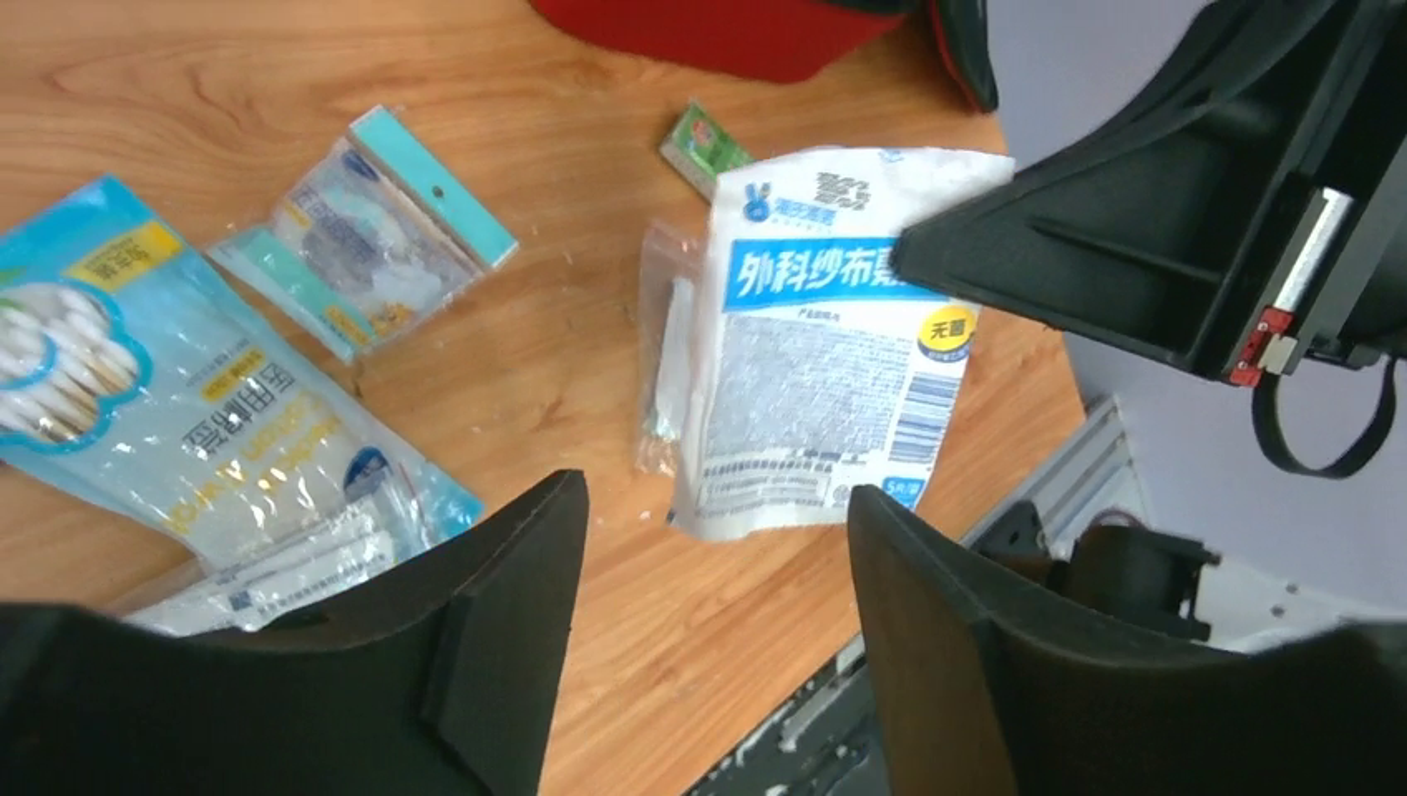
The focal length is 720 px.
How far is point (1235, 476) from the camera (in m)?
0.67
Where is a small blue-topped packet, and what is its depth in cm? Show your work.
Location: (379, 239)
Opposite edges: (303, 179), (425, 318)
Size in pixels = sqrt((425 - 303)**2 + (318 - 179)**2) = 185 px
Real size ~ 6.8 cm
Depth = focal length * real size / size in pixels = 720 * 6.8 / 185 = 26.5 cm
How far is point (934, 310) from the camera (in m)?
0.20
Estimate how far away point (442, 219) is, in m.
0.30
